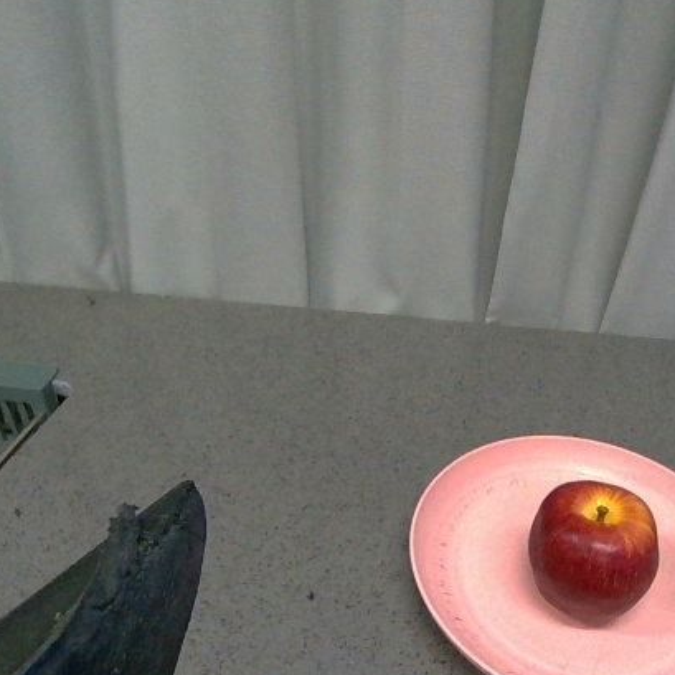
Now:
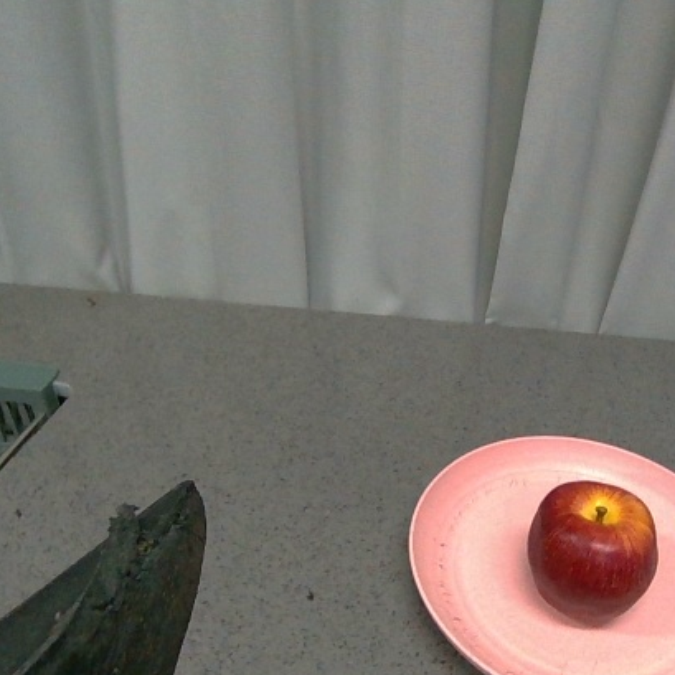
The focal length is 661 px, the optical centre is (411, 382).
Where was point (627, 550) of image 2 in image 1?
[629, 550]
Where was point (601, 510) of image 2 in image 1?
[602, 510]
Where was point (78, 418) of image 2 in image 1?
[77, 417]
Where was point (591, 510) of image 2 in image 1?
[592, 510]
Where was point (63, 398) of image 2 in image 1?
[63, 397]
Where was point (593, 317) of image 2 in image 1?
[593, 316]
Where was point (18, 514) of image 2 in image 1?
[18, 513]
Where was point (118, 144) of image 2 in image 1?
[117, 142]
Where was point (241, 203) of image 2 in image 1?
[241, 202]
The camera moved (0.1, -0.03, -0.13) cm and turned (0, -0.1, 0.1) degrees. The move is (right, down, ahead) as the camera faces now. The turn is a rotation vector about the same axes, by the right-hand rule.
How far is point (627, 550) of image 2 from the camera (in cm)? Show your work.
In image 1: (629, 550)
Lens distortion: small
With the camera's turn undone = (629, 550) rotated by (0, 0.1, -0.1) degrees = (631, 550)
Disparity in x = 631 − 627 = 4 px, too small to triangulate
Estimated depth ≈ 37.3 cm
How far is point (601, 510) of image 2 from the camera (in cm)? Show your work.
In image 1: (602, 510)
Lens distortion: small
With the camera's turn undone = (602, 510) rotated by (0, 0.1, -0.1) degrees = (603, 510)
Disparity in x = 603 − 601 = 2 px, too small to triangulate
Estimated depth ≈ 39.2 cm
